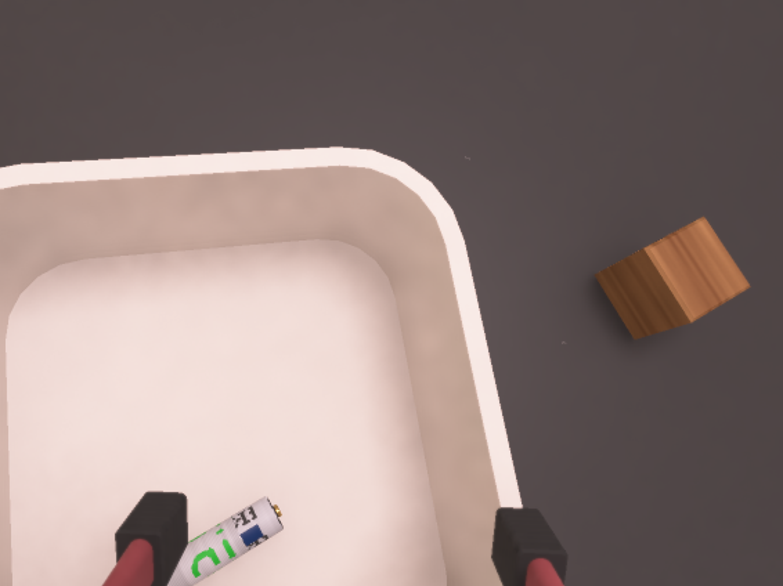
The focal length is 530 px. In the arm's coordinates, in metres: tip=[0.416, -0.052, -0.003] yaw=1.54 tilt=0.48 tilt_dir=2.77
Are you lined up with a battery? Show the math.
Battery: at (217, 550)
Where the gripper would land: (314, 507)
Gap right in the picture ≈ -0.026 m
Gap up in the picture ≈ -0.011 m
Picture right, in the arm's axes = (cos(yaw), sin(yaw)) = (cos(1.54), sin(1.54)) = (0.031, 1.000)
Picture up, in the arm's axes = (-sin(yaw), cos(yaw)) = (-1.000, 0.031)
Move = gap right * picture right + gap up * picture up = -0.026 * (0.031, 1.000) + (-0.011) * (-1.000, 0.031) = (0.010, -0.026) m
New position = tip + move = (0.416, -0.052) + (0.010, -0.026) = (0.426, -0.078) m
Length of the move = sqrt(0.010^2 + (-0.026)^2) = 0.028 m
Lined up (within 0.02 m)? 0.028 >= 0.02, so no
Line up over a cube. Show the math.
Cube: at (673, 281)
Where the gripper would land: (314, 507)
Gap right in the picture ≈ 0.106 m
Gap up in the picture ≈ 0.073 m
Picture right, in the arm's axes = (cos(yaw), sin(yaw)) = (cos(1.54), sin(1.54)) = (0.031, 1.000)
Picture up, in the arm's axes = (-sin(yaw), cos(yaw)) = (-1.000, 0.031)
Move = gap right * picture right + gap up * picture up = 0.106 * (0.031, 1.000) + 0.073 * (-1.000, 0.031) = (-0.070, 0.108) m
New position = tip + move = (0.416, -0.052) + (-0.070, 0.108) = (0.346, 0.056) m
Length of the move = sqrt((-0.070)^2 + 0.108^2) = 0.129 m
Lined up before moving (within 0.02 m)? 0.129 >= 0.02, so no
